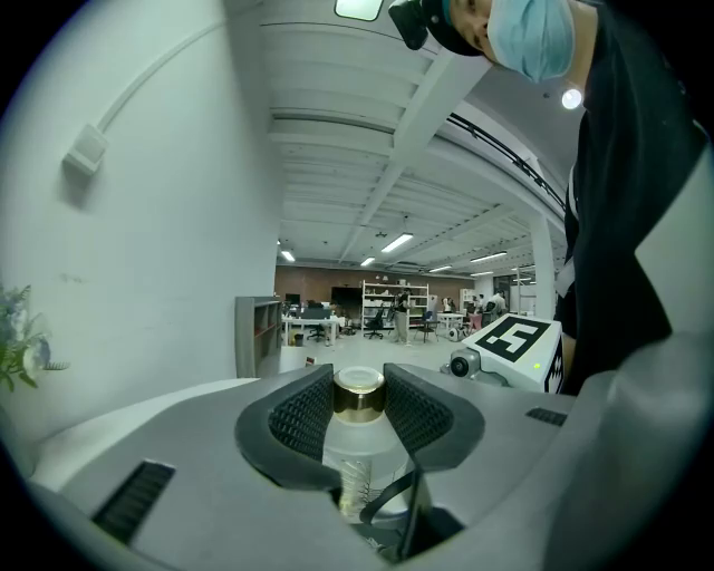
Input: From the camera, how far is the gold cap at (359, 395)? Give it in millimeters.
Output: It's roughly 95 millimeters from the lens.
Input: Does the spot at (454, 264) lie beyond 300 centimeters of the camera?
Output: yes
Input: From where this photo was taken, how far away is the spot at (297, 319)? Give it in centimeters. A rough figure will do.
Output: Approximately 392 centimeters.
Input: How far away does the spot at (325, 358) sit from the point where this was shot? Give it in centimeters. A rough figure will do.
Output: Looks like 345 centimeters.
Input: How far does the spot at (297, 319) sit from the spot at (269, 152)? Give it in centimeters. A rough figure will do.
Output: They're about 347 centimeters apart.
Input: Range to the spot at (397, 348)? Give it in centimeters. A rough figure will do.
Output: I'd say 429 centimeters.
